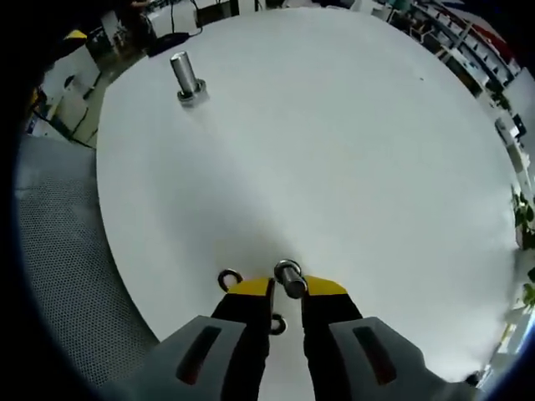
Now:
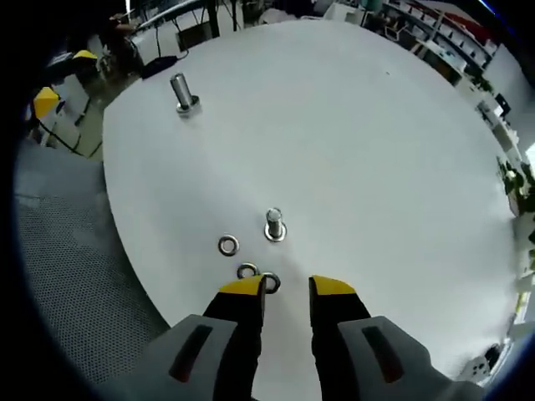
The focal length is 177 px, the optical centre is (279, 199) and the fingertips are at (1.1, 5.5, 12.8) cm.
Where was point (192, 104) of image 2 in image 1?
[197, 91]
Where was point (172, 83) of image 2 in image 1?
[173, 63]
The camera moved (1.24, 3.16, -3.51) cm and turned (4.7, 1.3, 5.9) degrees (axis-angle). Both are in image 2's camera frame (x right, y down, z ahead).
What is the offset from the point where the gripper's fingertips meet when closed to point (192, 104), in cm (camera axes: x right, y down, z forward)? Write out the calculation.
Match in image 1: (197, 91)
Lens distortion: noticeable, but triangulation still works here
Corrected for the turn = (197, 91) rotated by (-4.7, -1.3, -5.9) degrees = (186, 118)
Parallax in y = 118 − 104 = 14 px
Pixels from centre = 118 − 199 = -81 px
Depth = (focal length × move down − pixels from centre × move ahead) / parallax = (177 × 3.16 − (-81) × (-3.51)) / 14 = (559.32 − 284.31) / 14 = 275.01 / 14 = 19.6 cm
Right of the camera ≈ -11.9 cm
Down from the camera ≈ -12.9 cm
Offset = (right, down, depth) − fingertips = (-11.9, -12.9, 19.6) − (1.1, 5.5, 12.8) = (-13.0, -18.4, 6.8) cm
Between the fingers? no
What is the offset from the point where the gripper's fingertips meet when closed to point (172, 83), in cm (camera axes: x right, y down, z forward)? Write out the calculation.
Match in image 1: (173, 63)
Lens distortion: too large to triangulate
Depth by eye ≈ 15.5 cm
Right of the camera ≈ -13.4 cm
Down from the camera ≈ -14.5 cm
Offset = (right, down, depth) − fingertips = (-13.4, -14.5, 15.5) − (1.1, 5.5, 12.8) = (-14.5, -20.0, 2.7) cm
Between the fingers? no
